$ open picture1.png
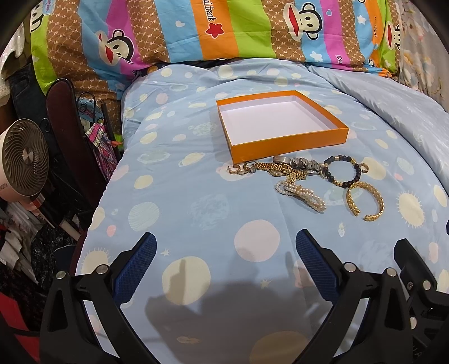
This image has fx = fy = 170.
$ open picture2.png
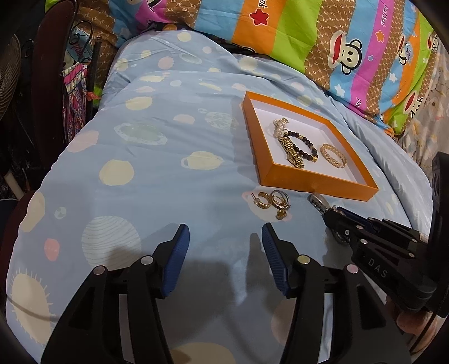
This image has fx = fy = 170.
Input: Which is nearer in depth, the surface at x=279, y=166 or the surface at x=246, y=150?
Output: the surface at x=279, y=166
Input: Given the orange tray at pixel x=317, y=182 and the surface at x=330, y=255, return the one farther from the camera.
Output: the orange tray at pixel x=317, y=182
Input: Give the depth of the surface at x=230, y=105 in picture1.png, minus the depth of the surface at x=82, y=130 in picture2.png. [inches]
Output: 8.7 inches
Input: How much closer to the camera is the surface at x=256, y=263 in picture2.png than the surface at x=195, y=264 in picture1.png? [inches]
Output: 1.6 inches
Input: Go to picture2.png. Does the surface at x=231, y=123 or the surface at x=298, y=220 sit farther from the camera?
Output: the surface at x=231, y=123
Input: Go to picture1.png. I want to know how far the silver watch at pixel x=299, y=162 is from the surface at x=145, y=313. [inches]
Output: ~10.3 inches
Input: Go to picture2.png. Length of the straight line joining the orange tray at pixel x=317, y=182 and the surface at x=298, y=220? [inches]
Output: ~2.0 inches
